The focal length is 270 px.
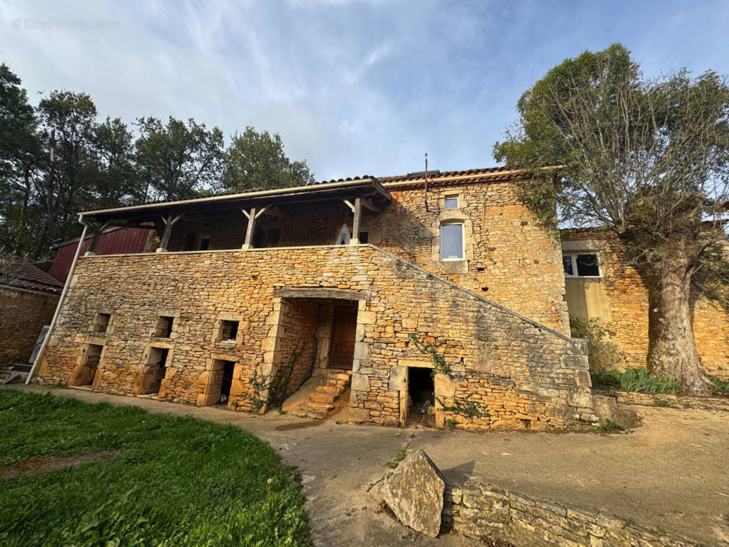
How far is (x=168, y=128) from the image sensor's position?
1836cm

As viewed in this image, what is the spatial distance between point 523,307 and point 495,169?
14.7ft

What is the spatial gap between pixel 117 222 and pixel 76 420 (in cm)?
889

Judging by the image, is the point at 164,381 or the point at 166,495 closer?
the point at 166,495

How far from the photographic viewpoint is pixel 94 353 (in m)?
9.06

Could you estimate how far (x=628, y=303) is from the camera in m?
8.63

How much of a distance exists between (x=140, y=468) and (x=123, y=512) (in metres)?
1.16

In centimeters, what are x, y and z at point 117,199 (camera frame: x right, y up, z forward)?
(-1625, 489, 1777)

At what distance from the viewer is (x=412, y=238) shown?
362 inches

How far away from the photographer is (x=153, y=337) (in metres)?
8.30

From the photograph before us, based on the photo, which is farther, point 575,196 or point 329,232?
point 329,232

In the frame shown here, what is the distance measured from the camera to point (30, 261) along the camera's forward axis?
14445 millimetres

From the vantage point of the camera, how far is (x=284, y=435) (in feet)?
17.0

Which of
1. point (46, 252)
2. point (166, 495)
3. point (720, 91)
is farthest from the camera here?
point (46, 252)

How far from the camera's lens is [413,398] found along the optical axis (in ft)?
23.1

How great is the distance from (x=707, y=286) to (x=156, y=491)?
13834 millimetres

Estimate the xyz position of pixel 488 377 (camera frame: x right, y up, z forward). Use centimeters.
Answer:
(252, -210, 547)

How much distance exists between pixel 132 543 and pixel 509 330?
5.95 meters

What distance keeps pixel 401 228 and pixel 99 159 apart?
21.1 meters

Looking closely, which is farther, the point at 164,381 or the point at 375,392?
the point at 164,381

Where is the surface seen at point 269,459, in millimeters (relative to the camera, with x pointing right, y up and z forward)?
(-1364, -2675, 3883)

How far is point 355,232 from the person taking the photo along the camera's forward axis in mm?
7309

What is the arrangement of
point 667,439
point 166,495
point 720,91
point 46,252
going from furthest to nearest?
1. point 46,252
2. point 720,91
3. point 667,439
4. point 166,495
